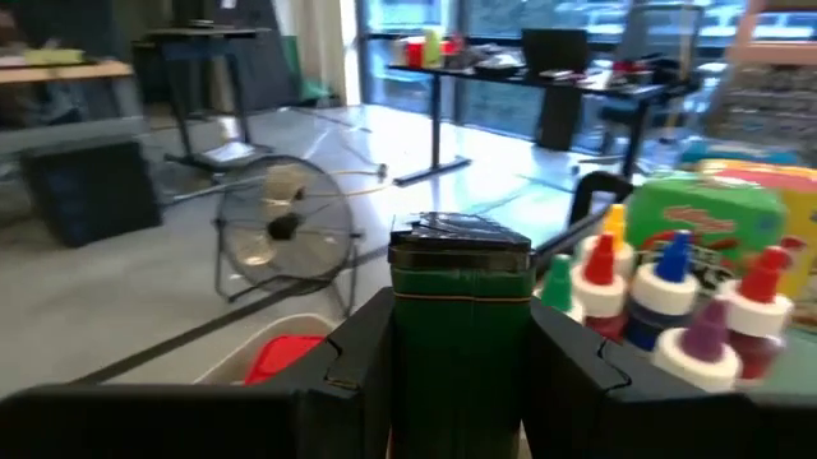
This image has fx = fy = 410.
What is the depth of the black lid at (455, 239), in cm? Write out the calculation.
Actual size ≈ 2.9 cm
Edge pixels: (391, 238), (530, 242)
Size in the image = √((530 - 391)² + (242 - 238)²) = 139 px
Distance = focal length · actual size / size in the image = 410 · 2.9 / 139 = 8.6 cm
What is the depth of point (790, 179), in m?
0.248
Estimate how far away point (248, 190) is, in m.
1.571
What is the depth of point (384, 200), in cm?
257.0
